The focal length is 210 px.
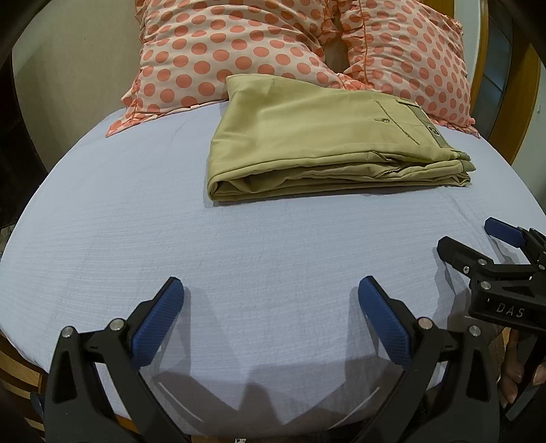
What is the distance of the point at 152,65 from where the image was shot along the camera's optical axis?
0.265m

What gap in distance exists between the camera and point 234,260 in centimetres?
12.9

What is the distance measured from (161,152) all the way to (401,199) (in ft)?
0.879

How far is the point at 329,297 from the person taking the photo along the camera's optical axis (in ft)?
0.370

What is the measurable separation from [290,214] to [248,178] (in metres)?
0.042

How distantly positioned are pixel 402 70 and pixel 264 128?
0.381 m

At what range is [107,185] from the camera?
0.182 m

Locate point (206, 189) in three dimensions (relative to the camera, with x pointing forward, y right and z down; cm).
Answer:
(17.2, -5.7, -2.9)

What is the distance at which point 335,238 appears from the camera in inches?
5.54

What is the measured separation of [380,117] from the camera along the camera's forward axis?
0.811 ft

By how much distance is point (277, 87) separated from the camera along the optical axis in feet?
0.835

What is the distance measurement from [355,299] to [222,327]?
3.04 inches

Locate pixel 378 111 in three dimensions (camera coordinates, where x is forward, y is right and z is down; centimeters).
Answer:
(25.7, 16.1, -17.0)

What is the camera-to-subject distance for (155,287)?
0.114m

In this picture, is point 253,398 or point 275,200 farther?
point 275,200

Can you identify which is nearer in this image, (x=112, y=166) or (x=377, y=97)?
(x=112, y=166)

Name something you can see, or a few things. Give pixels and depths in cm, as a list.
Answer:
- light blue bed sheet [170, 245]: 13.6 cm
